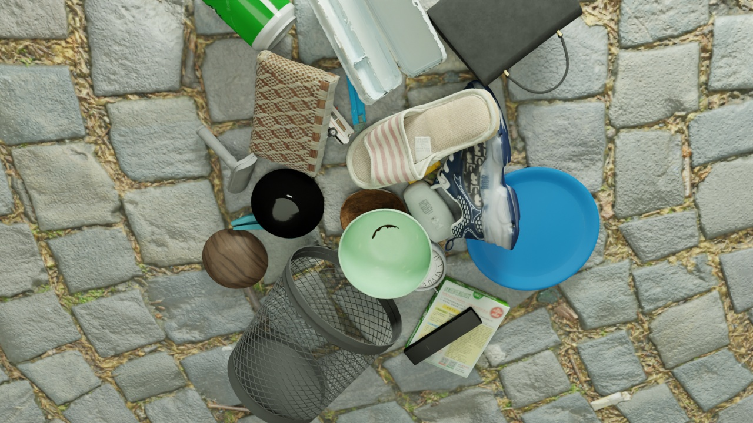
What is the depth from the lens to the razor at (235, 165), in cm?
88.3
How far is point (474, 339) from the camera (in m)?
0.982
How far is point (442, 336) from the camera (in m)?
0.971
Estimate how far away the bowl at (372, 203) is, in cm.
92.6
